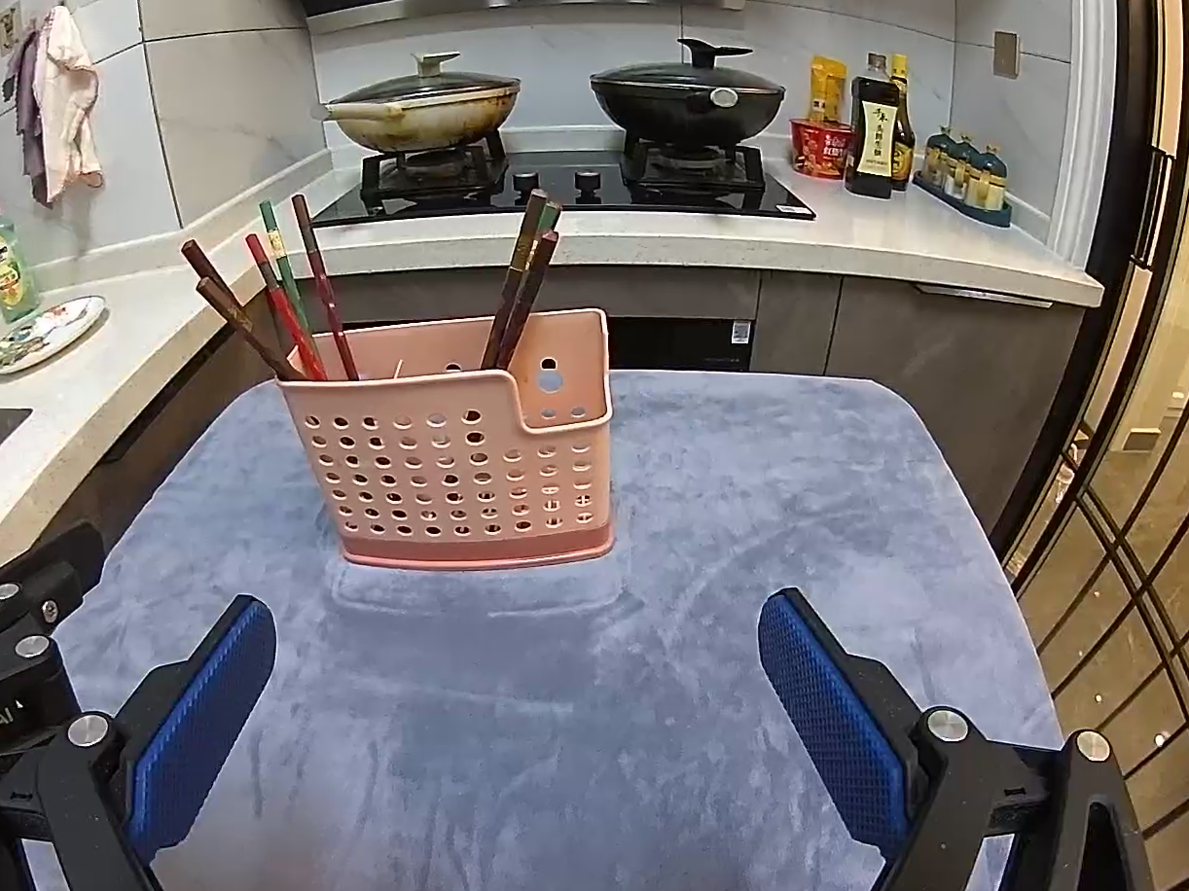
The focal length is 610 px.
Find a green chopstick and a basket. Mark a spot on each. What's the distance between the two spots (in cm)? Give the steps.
Green chopstick: at (273, 238), depth: about 34.1 cm
Basket: at (442, 462), depth: about 34.1 cm
Offset in the image plane: about 17.6 cm
Depth offset = 34.1 - 34.1 = 0.0 cm
Distance = sqrt(offset in the image plane^2 + depth offset^2) = sqrt(17.6^2 + 0.0^2) = 17.6 cm
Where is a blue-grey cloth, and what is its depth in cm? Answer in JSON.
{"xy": [501, 804], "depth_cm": 25.7}
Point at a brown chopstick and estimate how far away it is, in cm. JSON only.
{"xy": [225, 304], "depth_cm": 27.0}
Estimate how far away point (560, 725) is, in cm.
29.1
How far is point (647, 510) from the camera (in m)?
0.415
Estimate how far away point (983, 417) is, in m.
0.809
